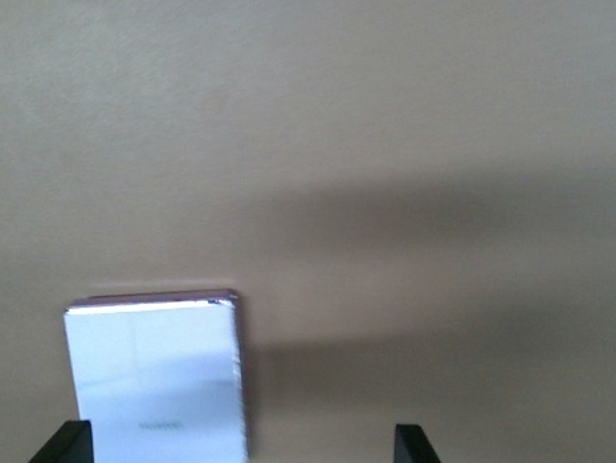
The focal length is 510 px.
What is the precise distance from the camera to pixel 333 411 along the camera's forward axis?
242mm

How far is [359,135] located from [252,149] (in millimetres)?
46

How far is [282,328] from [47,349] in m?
0.113

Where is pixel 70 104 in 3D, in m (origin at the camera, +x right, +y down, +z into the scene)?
(-0.102, -0.055, 0.217)

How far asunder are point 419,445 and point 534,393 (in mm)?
136

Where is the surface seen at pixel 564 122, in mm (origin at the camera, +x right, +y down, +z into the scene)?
(107, -45, 220)

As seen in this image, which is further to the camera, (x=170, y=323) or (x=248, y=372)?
(x=248, y=372)

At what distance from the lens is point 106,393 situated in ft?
0.722

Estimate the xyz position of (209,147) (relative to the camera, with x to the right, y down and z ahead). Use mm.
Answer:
(-42, -36, 220)

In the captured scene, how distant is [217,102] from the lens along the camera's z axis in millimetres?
217

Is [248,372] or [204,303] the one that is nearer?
[204,303]

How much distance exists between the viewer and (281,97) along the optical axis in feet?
0.712

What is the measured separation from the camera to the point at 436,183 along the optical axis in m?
0.224

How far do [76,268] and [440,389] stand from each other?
178 mm

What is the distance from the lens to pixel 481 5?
0.212 meters

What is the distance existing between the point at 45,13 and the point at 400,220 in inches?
6.84

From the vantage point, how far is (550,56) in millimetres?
215

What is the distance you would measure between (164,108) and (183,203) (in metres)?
0.041

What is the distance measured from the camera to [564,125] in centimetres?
22.0

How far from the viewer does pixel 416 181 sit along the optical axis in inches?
8.80
